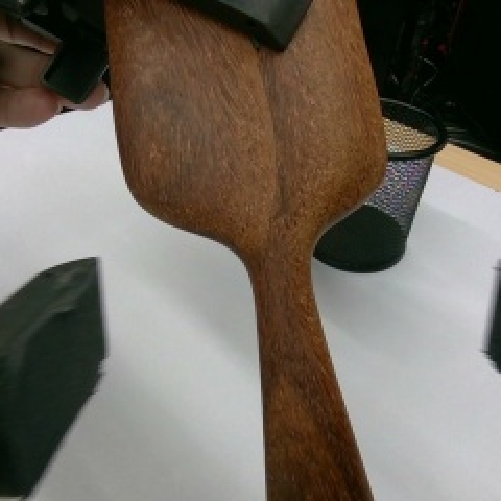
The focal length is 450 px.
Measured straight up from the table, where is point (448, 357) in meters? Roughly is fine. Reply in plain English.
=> Measured up from the table, point (448, 357) is at 0.00 meters.
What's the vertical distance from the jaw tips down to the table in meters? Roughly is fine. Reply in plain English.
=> The fingertips are 0.15 meters off the table.
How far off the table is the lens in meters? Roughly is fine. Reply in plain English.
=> The camera is 0.23 meters above the table.
